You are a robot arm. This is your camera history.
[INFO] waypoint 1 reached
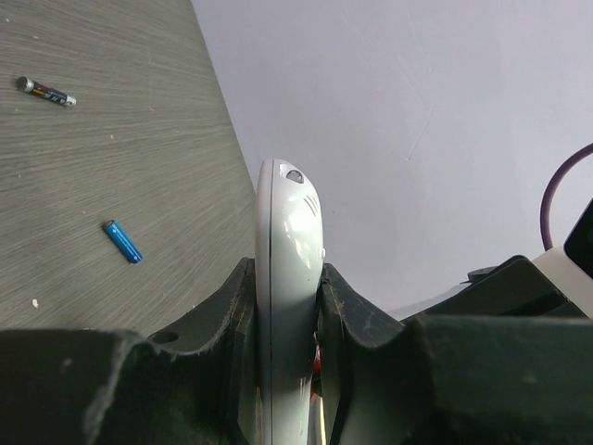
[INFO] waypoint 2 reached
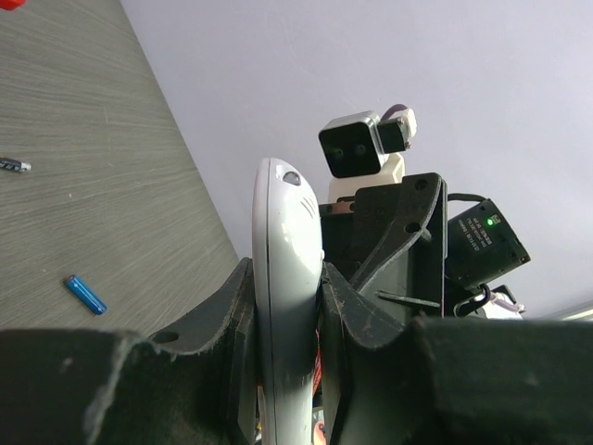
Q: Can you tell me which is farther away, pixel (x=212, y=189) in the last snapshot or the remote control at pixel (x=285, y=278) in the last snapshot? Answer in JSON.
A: {"estimate": "pixel (x=212, y=189) in the last snapshot"}
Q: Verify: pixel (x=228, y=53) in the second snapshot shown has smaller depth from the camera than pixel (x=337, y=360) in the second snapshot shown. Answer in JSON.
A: {"estimate": false}
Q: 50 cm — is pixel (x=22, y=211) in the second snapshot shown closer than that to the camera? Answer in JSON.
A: {"estimate": true}
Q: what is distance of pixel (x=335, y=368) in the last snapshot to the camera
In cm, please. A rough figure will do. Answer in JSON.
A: {"estimate_cm": 8}
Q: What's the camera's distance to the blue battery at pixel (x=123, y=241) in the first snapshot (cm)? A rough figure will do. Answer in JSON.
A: {"estimate_cm": 31}
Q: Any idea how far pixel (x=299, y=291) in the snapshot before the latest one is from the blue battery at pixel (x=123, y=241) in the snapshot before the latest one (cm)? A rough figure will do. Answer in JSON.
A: {"estimate_cm": 25}
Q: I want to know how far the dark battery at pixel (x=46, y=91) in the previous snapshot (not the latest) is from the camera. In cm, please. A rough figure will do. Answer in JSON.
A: {"estimate_cm": 26}
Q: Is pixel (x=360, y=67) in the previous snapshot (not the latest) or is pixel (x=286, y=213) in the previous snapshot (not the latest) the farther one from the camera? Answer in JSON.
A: {"estimate": "pixel (x=360, y=67) in the previous snapshot (not the latest)"}
